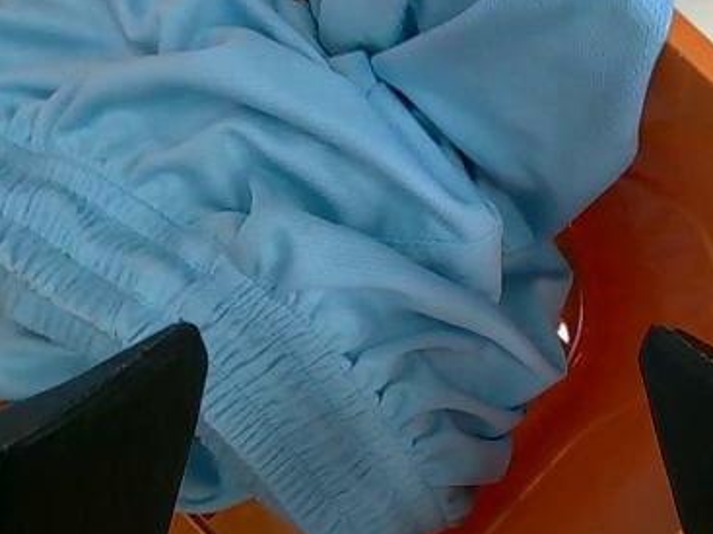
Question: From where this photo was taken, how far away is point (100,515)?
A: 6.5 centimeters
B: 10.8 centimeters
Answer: B

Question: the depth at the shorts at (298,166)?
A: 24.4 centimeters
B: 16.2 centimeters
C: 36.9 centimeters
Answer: A

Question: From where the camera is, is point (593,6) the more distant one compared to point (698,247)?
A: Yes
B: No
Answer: B

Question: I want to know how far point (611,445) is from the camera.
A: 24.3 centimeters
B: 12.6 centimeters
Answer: A

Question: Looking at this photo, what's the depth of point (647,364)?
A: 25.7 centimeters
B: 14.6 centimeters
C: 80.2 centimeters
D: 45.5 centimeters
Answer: B

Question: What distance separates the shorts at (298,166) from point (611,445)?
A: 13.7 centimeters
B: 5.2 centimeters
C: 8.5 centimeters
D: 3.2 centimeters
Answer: A

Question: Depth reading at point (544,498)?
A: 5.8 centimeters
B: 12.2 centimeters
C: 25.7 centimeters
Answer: C

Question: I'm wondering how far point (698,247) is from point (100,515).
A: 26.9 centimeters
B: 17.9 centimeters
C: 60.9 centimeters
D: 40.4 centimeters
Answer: B

